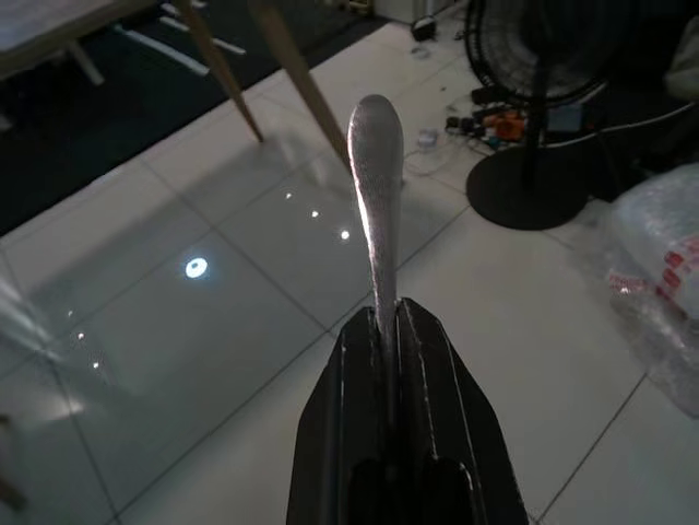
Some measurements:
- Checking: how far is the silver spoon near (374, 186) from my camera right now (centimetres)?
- The camera is 10.6 cm from the silver spoon near (374, 186).
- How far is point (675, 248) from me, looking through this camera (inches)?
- 27.1 in, roughly.
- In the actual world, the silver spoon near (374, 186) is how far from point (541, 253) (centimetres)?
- They're about 94.3 cm apart.
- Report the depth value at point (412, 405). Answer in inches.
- The depth is 2.8 in.
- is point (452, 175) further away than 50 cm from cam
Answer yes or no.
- yes
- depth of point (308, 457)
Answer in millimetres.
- It's roughly 68 mm from the lens.
